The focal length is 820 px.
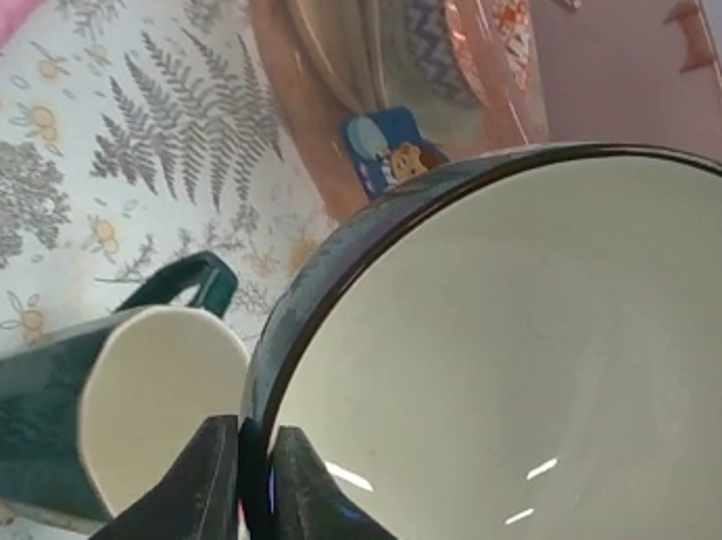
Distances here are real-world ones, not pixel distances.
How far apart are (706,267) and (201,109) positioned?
1.126 ft

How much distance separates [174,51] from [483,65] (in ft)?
0.548

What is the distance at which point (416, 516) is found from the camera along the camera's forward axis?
17.2cm

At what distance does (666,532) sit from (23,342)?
10.84 inches

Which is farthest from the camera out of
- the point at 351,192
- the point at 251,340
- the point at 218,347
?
the point at 351,192

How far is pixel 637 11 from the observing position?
0.689m

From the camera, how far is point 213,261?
12.50 inches

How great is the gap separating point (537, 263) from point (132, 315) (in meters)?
0.148

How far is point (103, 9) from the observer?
0.411 m

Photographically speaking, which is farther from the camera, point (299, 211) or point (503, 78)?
point (299, 211)

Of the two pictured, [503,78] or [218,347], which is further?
[503,78]

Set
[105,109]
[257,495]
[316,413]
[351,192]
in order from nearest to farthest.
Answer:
[257,495]
[316,413]
[105,109]
[351,192]

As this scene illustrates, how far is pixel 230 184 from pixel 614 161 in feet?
1.135

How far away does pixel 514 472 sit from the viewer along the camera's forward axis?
0.586 feet

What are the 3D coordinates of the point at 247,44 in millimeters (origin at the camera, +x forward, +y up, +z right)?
(492, 133, -68)

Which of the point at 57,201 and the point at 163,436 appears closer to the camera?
the point at 163,436

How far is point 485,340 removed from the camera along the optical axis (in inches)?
6.75

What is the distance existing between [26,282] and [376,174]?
206 millimetres

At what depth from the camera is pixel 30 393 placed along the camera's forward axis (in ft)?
0.881

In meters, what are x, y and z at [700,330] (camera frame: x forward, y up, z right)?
(0.168, -0.012, 0.066)

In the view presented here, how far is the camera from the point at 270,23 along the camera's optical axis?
1.672 feet

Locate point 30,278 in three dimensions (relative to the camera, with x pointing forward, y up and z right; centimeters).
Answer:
(35.4, -0.3, -14.8)

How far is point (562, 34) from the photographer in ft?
2.521
